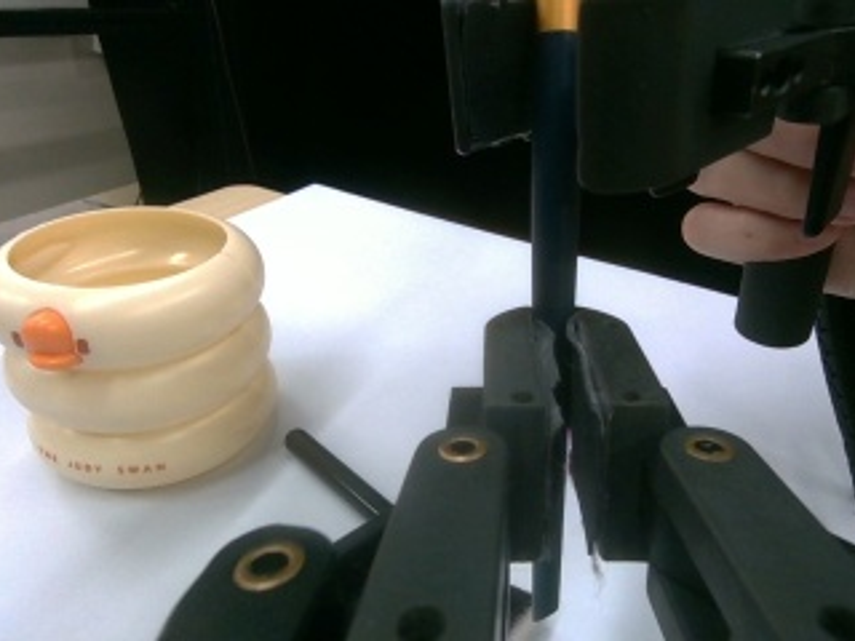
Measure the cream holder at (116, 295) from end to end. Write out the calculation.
Real span: about 12.6 cm
Edge pixels: (108, 209), (147, 484)
Span in the image = sqrt((147 - 108)^2 + (484 - 209)^2) = 278 px
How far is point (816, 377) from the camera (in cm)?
38.9
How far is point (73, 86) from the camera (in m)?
1.385
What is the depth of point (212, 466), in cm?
25.9
